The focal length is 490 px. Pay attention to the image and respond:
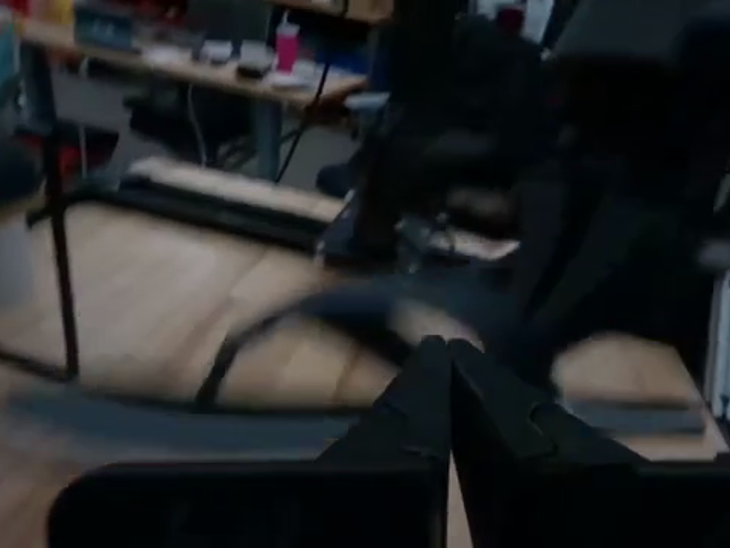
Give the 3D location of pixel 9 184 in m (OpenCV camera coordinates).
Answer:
(-0.177, -0.044, 0.257)

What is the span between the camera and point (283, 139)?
2.171 meters

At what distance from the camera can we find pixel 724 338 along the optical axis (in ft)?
1.493

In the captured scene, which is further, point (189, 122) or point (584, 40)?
point (189, 122)

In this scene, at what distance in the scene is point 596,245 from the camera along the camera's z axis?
0.592 feet

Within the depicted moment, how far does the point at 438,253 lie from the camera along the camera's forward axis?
0.590m

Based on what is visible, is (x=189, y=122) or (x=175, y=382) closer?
(x=175, y=382)

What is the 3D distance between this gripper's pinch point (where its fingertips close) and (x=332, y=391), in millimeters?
299

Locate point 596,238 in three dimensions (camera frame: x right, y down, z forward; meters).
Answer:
(0.088, -0.014, 0.181)

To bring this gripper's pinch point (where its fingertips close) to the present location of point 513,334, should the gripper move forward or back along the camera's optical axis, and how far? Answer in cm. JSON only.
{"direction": "forward", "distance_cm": 7.8}

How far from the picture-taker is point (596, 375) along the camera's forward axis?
1.507 feet

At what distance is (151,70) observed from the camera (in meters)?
1.843

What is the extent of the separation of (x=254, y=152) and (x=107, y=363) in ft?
6.648

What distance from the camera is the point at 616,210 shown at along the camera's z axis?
17.9 cm

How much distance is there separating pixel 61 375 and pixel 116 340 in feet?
0.165

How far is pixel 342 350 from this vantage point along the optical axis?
1.447 ft

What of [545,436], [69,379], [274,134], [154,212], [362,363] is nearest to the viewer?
[545,436]

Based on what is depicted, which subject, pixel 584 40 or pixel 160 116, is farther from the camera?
pixel 160 116

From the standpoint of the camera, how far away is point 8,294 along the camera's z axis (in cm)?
43.8

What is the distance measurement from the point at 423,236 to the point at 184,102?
6.242ft

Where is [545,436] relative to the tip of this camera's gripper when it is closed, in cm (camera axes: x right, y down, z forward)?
(0.5, 0.1, -4.6)

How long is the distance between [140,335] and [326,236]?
0.752ft

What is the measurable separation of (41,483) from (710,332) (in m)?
0.569

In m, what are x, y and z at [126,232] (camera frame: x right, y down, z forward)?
(-0.268, -0.047, 0.576)

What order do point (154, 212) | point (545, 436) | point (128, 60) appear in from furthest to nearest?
point (128, 60) → point (154, 212) → point (545, 436)

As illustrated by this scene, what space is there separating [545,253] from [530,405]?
0.132 meters

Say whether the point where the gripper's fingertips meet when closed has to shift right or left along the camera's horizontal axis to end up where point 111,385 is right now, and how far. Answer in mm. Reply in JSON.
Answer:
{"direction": "left", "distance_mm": 203}
